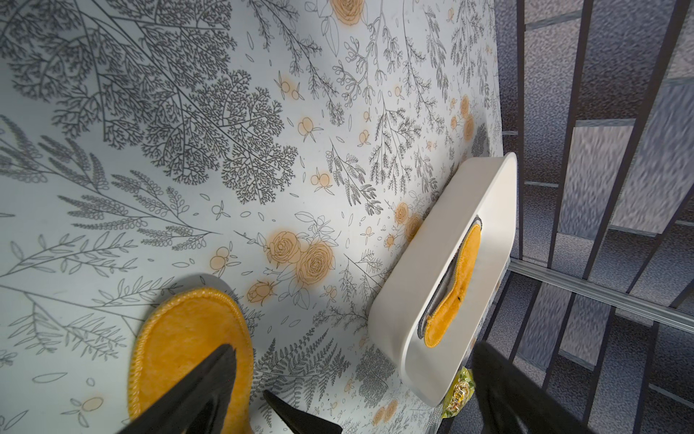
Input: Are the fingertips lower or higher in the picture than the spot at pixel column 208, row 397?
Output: higher
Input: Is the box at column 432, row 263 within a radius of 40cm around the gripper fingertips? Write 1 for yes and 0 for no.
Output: 1
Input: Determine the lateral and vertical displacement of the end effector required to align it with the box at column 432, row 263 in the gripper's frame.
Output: 9.9cm right, 9.3cm down
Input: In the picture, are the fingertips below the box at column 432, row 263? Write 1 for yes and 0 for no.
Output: 1
